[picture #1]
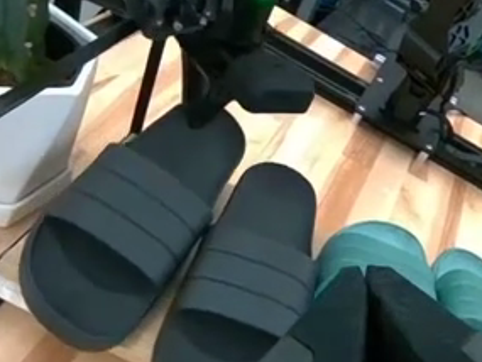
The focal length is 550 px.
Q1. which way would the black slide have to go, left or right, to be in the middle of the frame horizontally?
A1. right

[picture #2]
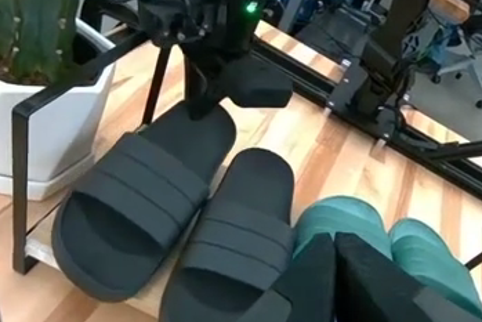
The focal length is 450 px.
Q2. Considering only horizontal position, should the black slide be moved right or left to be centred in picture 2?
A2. right

